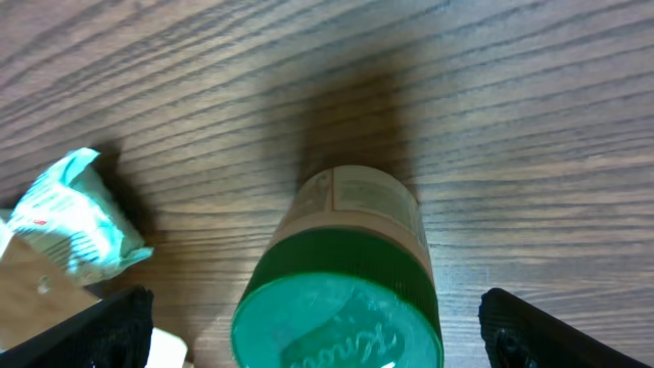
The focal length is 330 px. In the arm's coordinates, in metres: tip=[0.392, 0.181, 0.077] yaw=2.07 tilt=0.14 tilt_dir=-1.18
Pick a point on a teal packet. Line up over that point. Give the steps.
Teal packet: at (66, 219)
Spot straight below the gripper: (323, 304)
Error right in the image ~ -0.134 m
Error up in the image ~ -0.012 m, ignoring height (the point only appears above the landing spot because of the viewpoint)
Image right, in the arm's axes = (cos(yaw), sin(yaw)) = (cos(2.07), sin(2.07)) = (-0.479, 0.878)
Image up, in the arm's axes = (-sin(yaw), cos(yaw)) = (-0.878, -0.479)
Move = error right * image right + error up * image up = -0.134 * (-0.479, 0.878) + (-0.012) * (-0.878, -0.479) = (0.075, -0.112) m
New position = tip + move = (0.392, 0.181) + (0.075, -0.112) = (0.467, 0.069) m
Length of the move = sqrt(0.075**2 + (-0.112)**2) = 0.135 m
Lined up already (within 0.02 m)? 0.135 >= 0.02, so no
